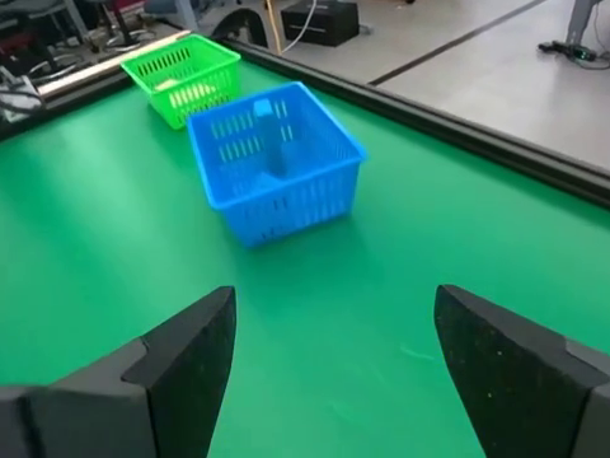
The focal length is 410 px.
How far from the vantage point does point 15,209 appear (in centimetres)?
41.4

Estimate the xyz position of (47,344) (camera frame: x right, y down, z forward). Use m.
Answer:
(-0.179, 0.080, 0.278)

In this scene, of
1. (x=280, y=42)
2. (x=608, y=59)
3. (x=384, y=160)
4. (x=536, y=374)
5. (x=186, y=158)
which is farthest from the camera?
(x=280, y=42)

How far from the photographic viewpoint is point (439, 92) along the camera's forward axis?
2.23m

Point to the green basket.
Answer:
(181, 74)

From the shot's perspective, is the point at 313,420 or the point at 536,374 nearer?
the point at 536,374

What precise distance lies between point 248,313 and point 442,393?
0.13m

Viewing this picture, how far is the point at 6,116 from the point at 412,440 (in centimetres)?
63.4

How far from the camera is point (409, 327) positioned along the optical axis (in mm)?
244

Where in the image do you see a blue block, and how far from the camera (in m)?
(262,113), 0.339 m

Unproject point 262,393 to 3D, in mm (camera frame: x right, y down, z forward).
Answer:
(-24, 92, 228)

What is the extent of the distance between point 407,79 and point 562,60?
0.83 m

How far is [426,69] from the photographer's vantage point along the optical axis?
246.8 cm

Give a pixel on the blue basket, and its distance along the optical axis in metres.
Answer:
(272, 160), 0.370 metres

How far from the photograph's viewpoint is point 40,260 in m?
0.35

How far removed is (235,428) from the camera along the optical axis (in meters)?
0.22

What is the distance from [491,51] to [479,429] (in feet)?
9.45

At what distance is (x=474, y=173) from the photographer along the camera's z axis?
33.8 centimetres

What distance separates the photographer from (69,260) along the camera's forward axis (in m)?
0.34

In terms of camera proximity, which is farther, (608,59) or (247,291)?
(608,59)
